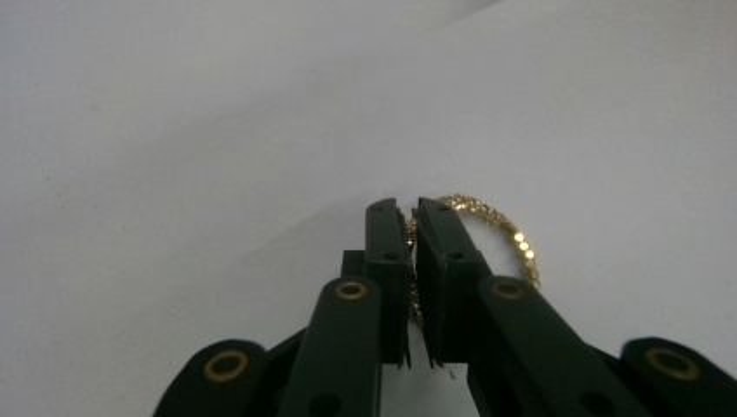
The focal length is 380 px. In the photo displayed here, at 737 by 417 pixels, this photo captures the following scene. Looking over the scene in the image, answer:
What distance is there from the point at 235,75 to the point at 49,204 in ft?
0.250

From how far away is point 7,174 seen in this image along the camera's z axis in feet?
0.407

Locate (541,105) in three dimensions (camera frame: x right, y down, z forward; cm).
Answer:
(6.8, -4.1, 14.8)

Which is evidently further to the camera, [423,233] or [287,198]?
[287,198]

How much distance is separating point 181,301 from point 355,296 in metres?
0.068

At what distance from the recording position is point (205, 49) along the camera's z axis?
0.150 m

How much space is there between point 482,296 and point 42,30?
0.192 meters

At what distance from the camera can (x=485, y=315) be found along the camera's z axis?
6.6cm

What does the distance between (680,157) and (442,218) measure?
11.4 centimetres

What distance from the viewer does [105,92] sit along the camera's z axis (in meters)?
0.139

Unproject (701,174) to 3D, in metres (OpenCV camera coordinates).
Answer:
(0.123, -0.013, 0.139)

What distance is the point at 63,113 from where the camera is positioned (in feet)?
0.442

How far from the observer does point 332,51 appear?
15.4 cm

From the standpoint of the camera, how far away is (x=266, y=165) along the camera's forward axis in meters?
0.131

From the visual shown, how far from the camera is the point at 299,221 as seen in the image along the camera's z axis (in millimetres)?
123

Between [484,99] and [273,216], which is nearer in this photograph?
[273,216]

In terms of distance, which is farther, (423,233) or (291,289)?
(291,289)
